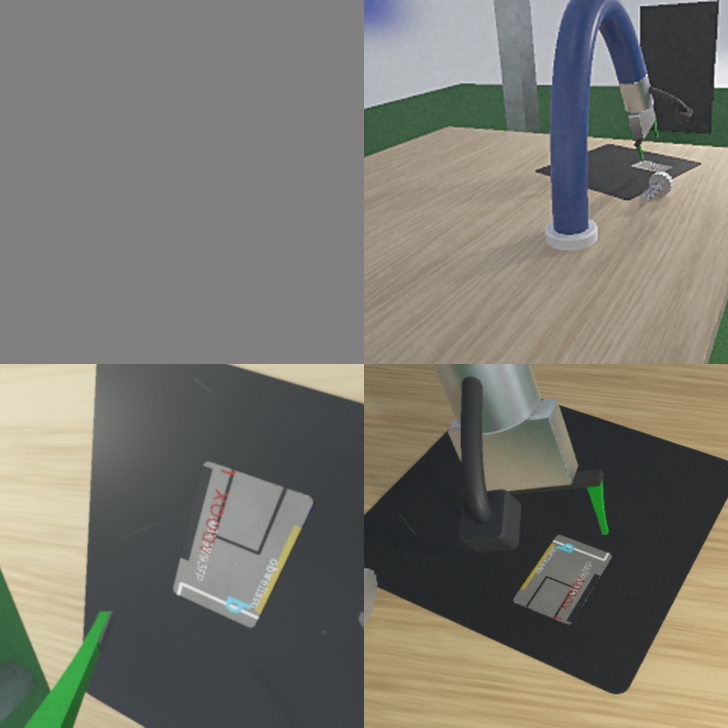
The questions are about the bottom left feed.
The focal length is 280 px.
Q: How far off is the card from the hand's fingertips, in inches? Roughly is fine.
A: 2 in
